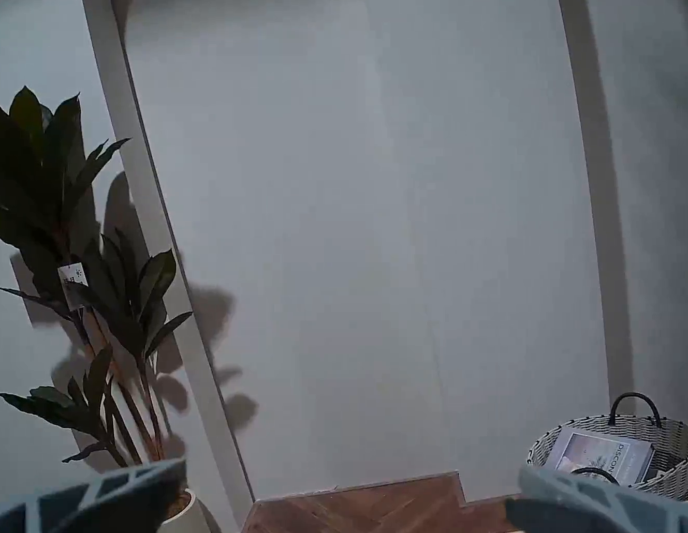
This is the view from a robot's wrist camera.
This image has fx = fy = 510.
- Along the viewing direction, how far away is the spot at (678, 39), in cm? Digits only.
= 146.2
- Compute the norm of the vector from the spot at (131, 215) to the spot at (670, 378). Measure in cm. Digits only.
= 185.0
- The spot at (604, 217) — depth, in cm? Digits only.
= 156.6
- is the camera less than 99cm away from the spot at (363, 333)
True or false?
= false
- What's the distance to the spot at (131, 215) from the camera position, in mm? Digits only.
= 1503
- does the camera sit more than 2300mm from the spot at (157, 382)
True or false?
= false
